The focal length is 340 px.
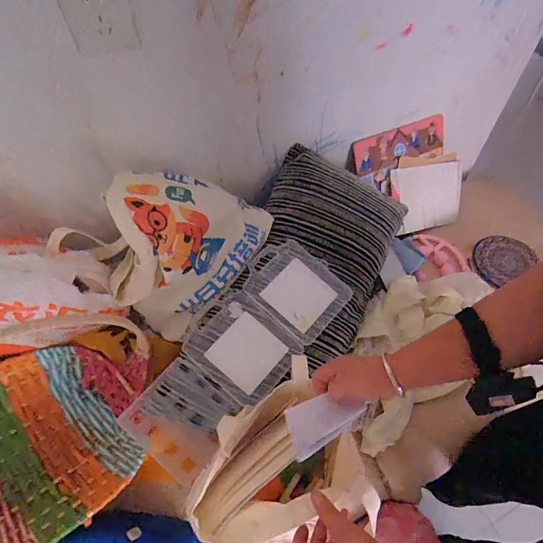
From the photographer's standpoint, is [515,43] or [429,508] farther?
[515,43]

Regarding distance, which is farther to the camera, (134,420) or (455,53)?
(455,53)

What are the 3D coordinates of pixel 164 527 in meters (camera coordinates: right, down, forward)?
(-0.194, 0.472, 0.621)

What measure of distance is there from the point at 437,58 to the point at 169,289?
86.6 cm

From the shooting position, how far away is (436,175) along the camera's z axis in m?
0.985

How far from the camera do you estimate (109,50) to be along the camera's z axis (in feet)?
1.832

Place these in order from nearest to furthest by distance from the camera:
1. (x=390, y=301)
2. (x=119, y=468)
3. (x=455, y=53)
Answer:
(x=119, y=468) < (x=390, y=301) < (x=455, y=53)

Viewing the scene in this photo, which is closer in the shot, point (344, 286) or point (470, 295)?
point (344, 286)

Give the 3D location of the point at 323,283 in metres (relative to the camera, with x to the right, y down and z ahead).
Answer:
(0.111, 0.028, 0.706)

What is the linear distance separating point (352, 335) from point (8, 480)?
25.81 inches

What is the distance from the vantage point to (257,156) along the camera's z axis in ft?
2.718

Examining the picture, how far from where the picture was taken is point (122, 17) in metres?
0.536

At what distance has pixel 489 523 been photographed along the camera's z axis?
0.790 metres

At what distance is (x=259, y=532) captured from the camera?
41.4 cm

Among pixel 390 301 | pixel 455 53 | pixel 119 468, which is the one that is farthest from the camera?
pixel 455 53

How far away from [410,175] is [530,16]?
49.2 centimetres

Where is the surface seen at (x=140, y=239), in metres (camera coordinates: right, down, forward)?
(-0.194, -0.046, 0.553)

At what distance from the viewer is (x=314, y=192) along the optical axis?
765 mm

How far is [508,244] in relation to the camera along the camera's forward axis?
0.928m

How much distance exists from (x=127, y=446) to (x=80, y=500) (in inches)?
3.87

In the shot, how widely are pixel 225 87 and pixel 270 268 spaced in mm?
359

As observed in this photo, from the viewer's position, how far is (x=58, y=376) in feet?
2.283

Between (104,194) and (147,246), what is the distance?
96mm
